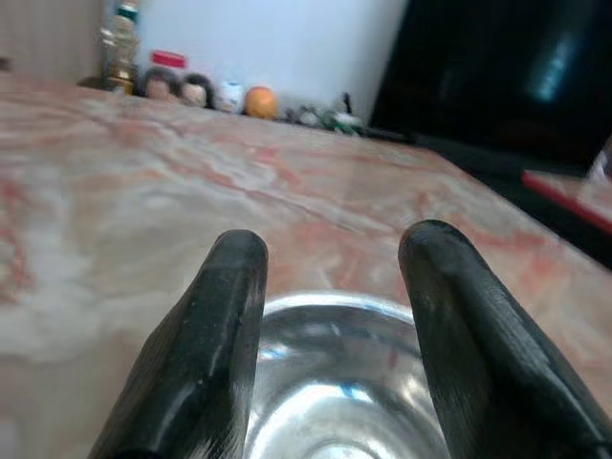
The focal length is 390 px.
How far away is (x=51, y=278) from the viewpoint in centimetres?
23.7

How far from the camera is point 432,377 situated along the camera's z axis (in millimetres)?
83

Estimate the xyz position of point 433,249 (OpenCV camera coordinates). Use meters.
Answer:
(0.029, 0.005, 0.089)

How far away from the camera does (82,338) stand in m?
0.204

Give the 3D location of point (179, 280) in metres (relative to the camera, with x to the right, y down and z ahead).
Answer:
(-0.087, 0.034, 0.262)

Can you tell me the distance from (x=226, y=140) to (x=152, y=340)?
1.701 feet

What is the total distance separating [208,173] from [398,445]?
0.337m

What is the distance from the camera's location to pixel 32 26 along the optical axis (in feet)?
2.487

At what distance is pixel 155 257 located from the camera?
0.914 feet

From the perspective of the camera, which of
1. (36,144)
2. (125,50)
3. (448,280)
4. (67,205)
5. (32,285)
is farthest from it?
(125,50)

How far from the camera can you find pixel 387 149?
736mm

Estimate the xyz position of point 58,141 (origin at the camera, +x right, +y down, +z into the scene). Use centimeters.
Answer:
(-27.2, -9.6, 42.1)

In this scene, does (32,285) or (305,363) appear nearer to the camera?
(305,363)

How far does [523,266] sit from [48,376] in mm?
422

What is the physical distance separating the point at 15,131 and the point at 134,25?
2.844ft

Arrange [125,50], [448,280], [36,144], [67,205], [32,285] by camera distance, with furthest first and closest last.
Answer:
[125,50] > [36,144] > [67,205] > [32,285] > [448,280]

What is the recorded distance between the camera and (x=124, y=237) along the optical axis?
0.292m

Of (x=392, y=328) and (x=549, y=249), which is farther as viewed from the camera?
(x=549, y=249)

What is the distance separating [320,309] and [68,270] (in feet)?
0.557

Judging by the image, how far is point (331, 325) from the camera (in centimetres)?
19.6

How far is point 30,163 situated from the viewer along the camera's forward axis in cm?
36.1

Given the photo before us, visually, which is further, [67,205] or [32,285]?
[67,205]
